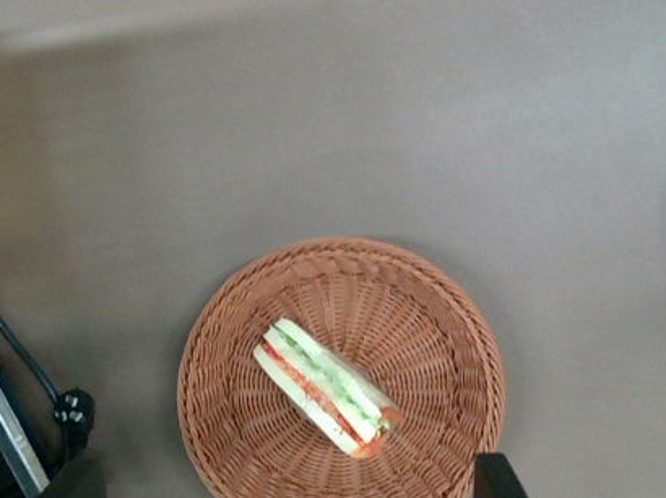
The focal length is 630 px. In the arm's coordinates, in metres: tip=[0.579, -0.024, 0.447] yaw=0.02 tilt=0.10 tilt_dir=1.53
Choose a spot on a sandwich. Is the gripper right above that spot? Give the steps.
Sandwich: pixel (327, 385)
Where the gripper would land: (357, 279)
Error right in the image ≈ -0.025 m
Error up in the image ≈ -0.081 m
Image right, in the arm's axes = (cos(yaw), sin(yaw)) = (cos(0.02), sin(0.02)) = (1.000, 0.020)
Image up, in the arm's axes = (-sin(yaw), cos(yaw)) = (-0.020, 1.000)
Move = error right * image right + error up * image up = -0.025 * (1.000, 0.020) + (-0.081) * (-0.020, 1.000) = (-0.023, -0.082) m
Target = tip + move = (0.579, -0.024) + (-0.023, -0.082) = (0.556, -0.106) m
Length of the move = sqrt((-0.023)^2 + (-0.082)^2) = 0.085 m
Lined up (within 0.02 m)? 0.085 >= 0.02, so no
